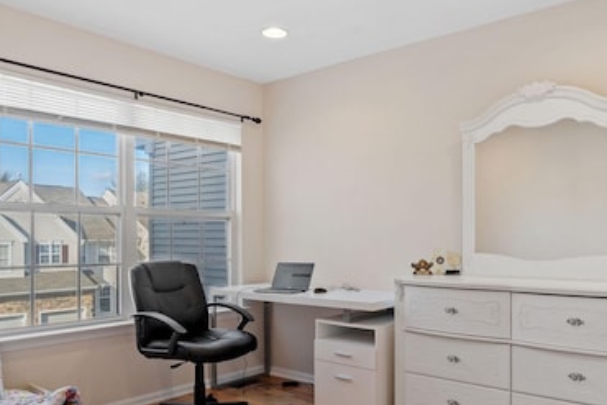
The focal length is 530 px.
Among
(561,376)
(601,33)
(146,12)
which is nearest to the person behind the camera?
(561,376)

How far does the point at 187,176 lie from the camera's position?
4.22 metres

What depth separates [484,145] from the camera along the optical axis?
3.17 metres

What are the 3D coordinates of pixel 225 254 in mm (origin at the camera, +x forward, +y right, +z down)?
(4431, -618, 440)

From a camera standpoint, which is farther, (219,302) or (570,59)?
(219,302)

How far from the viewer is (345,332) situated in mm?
3485

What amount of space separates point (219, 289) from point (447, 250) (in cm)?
170

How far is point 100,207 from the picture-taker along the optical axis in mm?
3714

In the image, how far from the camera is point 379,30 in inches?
136

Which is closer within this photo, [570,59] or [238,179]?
[570,59]

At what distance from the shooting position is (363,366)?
3096mm

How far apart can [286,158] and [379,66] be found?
1.09m

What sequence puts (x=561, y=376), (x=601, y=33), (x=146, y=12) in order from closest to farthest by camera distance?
(x=561, y=376), (x=601, y=33), (x=146, y=12)

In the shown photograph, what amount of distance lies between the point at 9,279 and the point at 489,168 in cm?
291

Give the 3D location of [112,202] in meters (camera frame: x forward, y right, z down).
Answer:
(3.79, -1.26, 0.02)

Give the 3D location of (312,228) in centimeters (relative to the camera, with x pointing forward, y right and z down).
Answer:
(422, 8, 22)

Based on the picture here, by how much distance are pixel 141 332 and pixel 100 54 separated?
179 centimetres

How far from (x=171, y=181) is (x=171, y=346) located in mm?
1420

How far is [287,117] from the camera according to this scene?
14.6 feet

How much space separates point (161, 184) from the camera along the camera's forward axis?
4062 millimetres

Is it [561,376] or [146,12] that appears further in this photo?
[146,12]

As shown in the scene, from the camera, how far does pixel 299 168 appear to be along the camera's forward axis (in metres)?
4.34

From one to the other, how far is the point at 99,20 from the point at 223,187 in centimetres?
148
